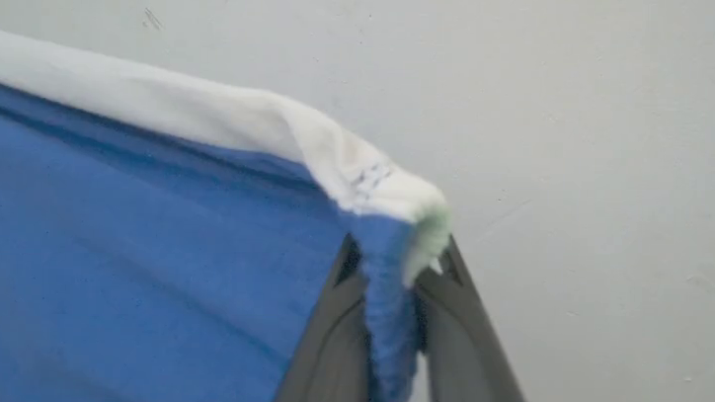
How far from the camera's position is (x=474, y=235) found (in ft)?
0.86

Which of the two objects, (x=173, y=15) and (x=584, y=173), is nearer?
(x=584, y=173)

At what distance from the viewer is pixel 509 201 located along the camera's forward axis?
24.9 cm

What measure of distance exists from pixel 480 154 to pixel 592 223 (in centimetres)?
6.6

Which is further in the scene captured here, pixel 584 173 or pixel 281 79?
pixel 281 79

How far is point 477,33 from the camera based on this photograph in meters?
0.24

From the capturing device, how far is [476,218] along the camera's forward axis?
0.852ft

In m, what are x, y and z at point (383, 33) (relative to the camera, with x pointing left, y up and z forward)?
(-0.014, 0.092, 0.261)

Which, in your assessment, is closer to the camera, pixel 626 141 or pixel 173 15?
pixel 626 141

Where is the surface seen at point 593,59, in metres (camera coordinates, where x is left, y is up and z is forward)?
(-0.110, 0.067, 0.215)

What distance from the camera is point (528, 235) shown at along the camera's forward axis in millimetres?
249

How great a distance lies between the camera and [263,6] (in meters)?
0.29

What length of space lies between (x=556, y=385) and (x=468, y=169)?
131mm

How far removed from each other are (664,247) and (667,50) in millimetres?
92

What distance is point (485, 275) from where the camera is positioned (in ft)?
0.87

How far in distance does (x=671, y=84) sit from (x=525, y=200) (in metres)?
0.09

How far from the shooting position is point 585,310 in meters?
0.24
